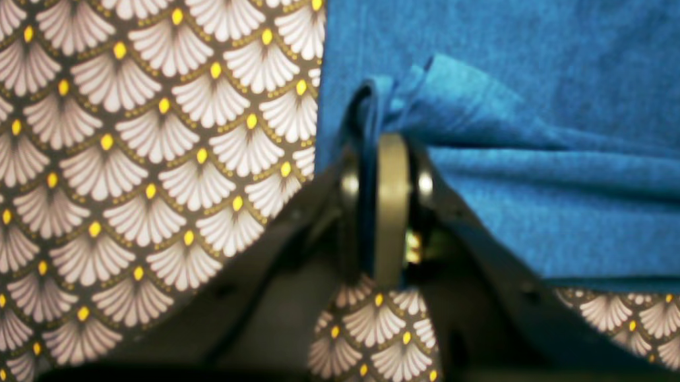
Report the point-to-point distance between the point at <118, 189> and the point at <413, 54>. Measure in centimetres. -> 15.2
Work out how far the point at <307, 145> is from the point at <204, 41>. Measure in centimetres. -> 6.5
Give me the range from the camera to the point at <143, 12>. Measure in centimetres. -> 16.5
